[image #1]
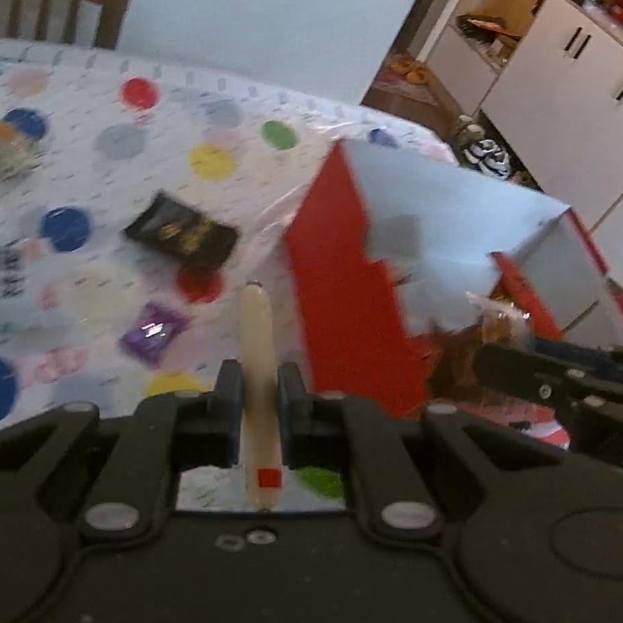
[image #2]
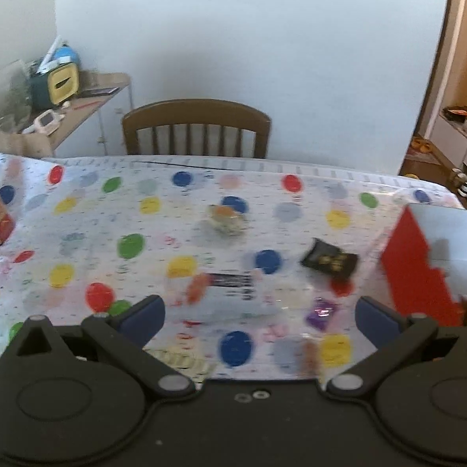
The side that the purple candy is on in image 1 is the left.
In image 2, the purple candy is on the right.
